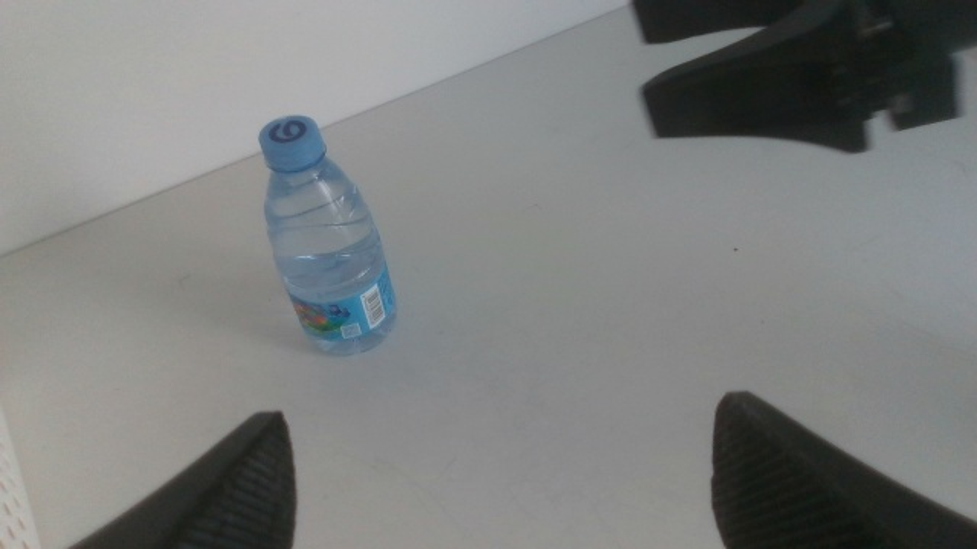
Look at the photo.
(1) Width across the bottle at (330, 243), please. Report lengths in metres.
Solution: about 0.060 metres
